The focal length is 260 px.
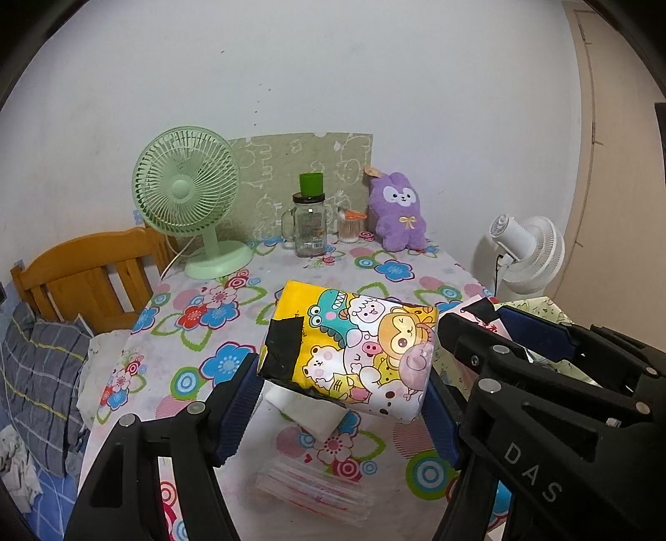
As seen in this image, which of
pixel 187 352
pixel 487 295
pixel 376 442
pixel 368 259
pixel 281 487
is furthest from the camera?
pixel 368 259

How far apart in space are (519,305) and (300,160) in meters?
0.58

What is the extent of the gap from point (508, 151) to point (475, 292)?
62.7 cm

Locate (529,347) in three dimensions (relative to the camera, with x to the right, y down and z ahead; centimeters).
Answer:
(10.9, 3.2, 11.2)

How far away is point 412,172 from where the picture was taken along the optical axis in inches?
26.02

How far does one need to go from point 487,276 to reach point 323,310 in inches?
41.59

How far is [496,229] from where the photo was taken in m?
0.69

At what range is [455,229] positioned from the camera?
31.18 inches

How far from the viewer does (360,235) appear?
27.45 inches

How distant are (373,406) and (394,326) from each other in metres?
0.03

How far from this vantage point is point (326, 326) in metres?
0.11

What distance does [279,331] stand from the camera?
0.11m

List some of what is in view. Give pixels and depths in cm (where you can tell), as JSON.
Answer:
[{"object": "flowered table", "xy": [217, 316], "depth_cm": 40.6}, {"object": "wooden chair", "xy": [83, 274]}, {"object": "yellow cartoon-print tissue pack", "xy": [354, 350], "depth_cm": 10.1}, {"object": "green fan", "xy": [187, 195], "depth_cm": 36.9}, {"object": "purple plush", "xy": [400, 212], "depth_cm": 59.1}, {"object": "clear plastic packet", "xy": [316, 487]}]

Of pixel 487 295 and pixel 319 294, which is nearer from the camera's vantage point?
pixel 319 294

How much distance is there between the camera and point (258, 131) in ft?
1.72

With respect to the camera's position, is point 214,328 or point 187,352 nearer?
point 187,352

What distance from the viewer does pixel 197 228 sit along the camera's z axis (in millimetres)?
433

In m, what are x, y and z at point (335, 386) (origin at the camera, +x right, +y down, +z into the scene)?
(0.000, 0.038, 0.096)
